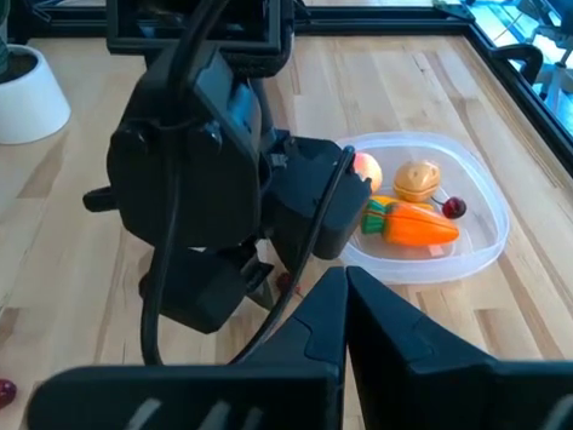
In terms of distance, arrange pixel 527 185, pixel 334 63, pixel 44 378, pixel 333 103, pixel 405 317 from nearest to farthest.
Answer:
pixel 405 317
pixel 44 378
pixel 527 185
pixel 333 103
pixel 334 63

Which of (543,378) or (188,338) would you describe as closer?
(543,378)

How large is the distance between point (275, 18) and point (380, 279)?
0.797 ft

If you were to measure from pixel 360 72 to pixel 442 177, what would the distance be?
262 millimetres

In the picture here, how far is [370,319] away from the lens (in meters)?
0.076

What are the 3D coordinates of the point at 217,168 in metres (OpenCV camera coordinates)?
(-0.027, -0.018, 0.156)

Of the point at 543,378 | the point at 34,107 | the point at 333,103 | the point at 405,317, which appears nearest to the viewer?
the point at 543,378

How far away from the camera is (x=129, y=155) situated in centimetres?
15.5

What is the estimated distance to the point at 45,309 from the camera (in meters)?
0.330

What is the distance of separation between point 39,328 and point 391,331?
0.339 m

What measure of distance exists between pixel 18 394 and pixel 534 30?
2.674m

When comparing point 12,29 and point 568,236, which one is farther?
point 12,29

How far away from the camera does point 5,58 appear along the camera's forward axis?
470 mm

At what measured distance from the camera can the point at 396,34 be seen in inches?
27.66

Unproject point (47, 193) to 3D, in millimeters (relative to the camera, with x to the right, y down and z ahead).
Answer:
(-254, -23, 433)

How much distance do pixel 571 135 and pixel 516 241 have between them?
8.85 inches

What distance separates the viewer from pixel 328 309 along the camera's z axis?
7.7cm

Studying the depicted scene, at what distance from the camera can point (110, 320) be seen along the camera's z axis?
12.80 inches

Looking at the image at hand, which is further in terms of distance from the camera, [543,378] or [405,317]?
[405,317]

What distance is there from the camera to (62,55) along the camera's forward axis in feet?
2.082

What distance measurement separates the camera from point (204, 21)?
0.466ft

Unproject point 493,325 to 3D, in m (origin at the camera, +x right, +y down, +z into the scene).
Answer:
(0.174, 0.093, 0.319)

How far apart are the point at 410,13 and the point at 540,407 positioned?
0.831 meters
